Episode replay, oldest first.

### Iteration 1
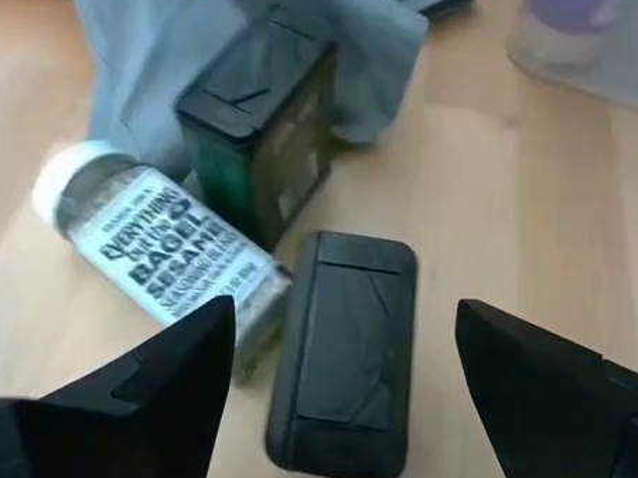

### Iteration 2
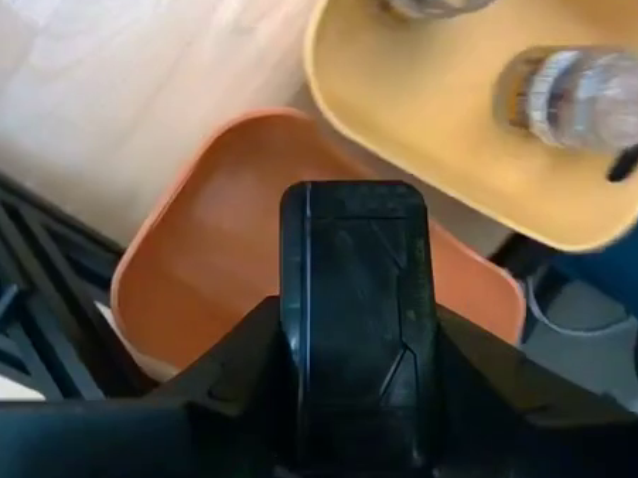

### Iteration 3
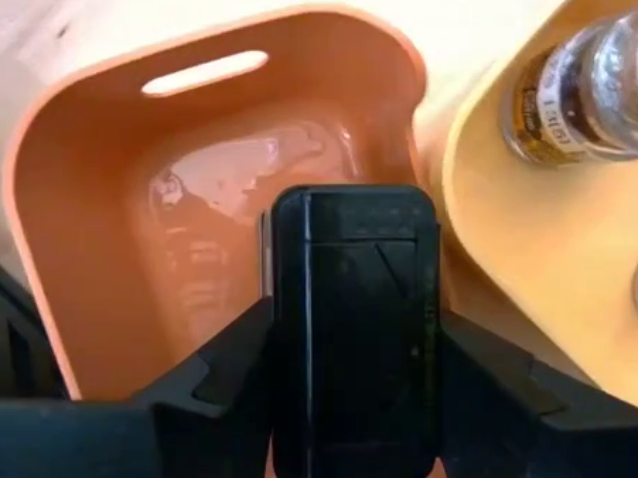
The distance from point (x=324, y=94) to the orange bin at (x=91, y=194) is 3 inches.
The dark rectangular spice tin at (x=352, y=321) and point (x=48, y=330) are 3 inches apart.
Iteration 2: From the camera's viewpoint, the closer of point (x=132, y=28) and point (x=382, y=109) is point (x=132, y=28).
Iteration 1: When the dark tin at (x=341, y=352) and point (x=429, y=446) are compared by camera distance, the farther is point (x=429, y=446).
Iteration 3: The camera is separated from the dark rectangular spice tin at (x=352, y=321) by 3 inches.
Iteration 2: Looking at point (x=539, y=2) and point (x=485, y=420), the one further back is point (x=539, y=2).
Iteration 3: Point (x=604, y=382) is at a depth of 7 inches.
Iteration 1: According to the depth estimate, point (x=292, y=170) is 7 inches from the camera.
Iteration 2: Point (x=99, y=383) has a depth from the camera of 5 inches.
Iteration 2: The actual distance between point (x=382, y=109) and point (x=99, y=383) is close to 6 inches.
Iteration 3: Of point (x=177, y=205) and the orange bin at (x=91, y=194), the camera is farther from point (x=177, y=205).
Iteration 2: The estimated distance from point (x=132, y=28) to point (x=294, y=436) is 7 inches.
